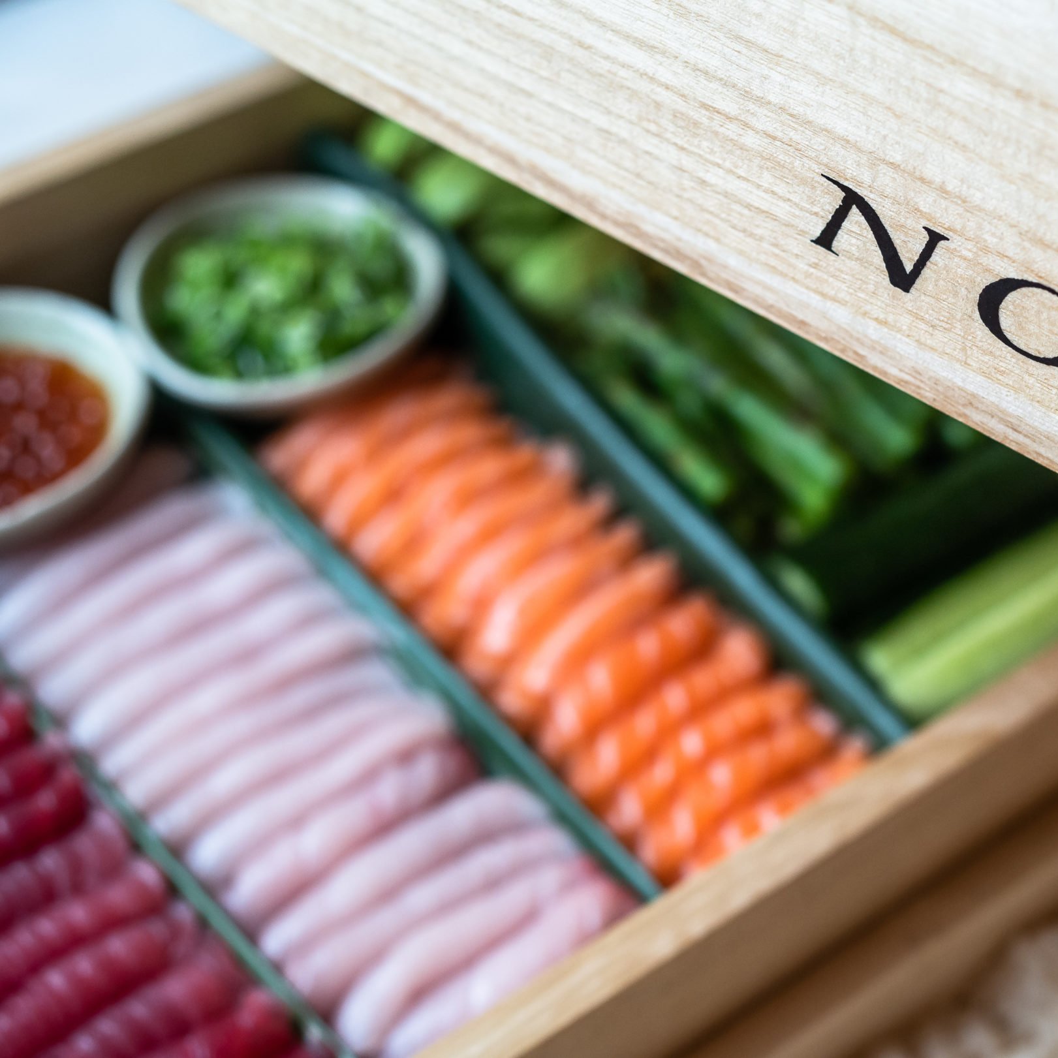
Query: Please report the distance between the lens and the small round bowl at [275, 206]. (Unit: centimetres) Answer in a sentence.
Result: Relative to the camera, the small round bowl at [275, 206] sits at a depth of 51.8 centimeters.
Query: Please report the distance between the lens and the raw fish slice at [418, 908]. (Unit: centimetres) Answer in a sentence.
Result: Relative to the camera, the raw fish slice at [418, 908] sits at a depth of 42.9 centimeters.
Query: Please report the distance between the lens and the surface at [651, 632]. (Unit: centimetres) Answer in a sentence.
Result: Relative to the camera, the surface at [651, 632] sits at a depth of 46.0 centimeters.
Query: Please report the distance between the lens and the dark green tray divider at [625, 465]. (Unit: centimetres) Answer in a sentence.
Result: Relative to the camera, the dark green tray divider at [625, 465] sits at a depth of 47.2 centimeters.
Query: Please report the distance between the lens and the surface at [160, 566]. (Unit: centimetres) Answer in a sentence.
Result: Relative to the camera, the surface at [160, 566] sits at a depth of 47.0 centimeters.
Query: Please report the distance between the lens and the surface at [450, 748]. (Unit: centimetres) Answer in a sentence.
Result: Relative to the camera, the surface at [450, 748] sits at a depth of 45.5 centimeters.
Query: What's the depth of the surface at [157, 637] in this frame, in centimetres? Answer in a sentence.
Result: The surface at [157, 637] appears at a camera distance of 46.0 centimeters.
